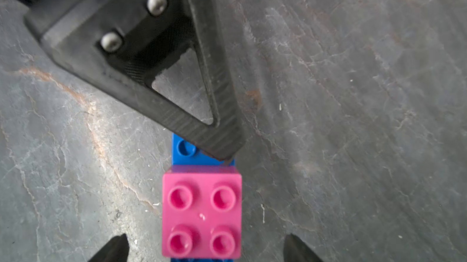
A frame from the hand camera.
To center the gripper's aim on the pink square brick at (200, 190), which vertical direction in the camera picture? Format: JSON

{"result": "up"}

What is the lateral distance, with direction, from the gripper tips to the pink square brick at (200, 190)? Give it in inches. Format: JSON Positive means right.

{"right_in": -0.1}

